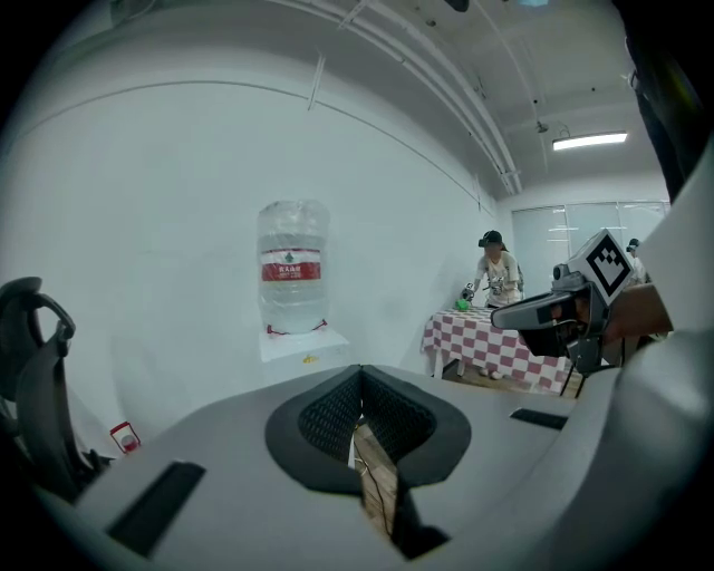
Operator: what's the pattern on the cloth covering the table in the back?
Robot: red and white checks
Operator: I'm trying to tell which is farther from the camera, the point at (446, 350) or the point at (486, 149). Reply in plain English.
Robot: The farther one is the point at (486, 149).
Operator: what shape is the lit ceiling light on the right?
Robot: a long, thin rectangle
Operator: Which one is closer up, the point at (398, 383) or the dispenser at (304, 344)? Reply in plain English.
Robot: The point at (398, 383) is closer to the camera.
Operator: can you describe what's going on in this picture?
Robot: it's a wide fisheye view of a white-walled room, with dark gripper jaws in front at the bottom. a big clear water jug with a red and white label sits on a white stand by the wall. on the right there's a handheld device with a black and white marker, and behind it someone in a dark cap stands at a covered table.
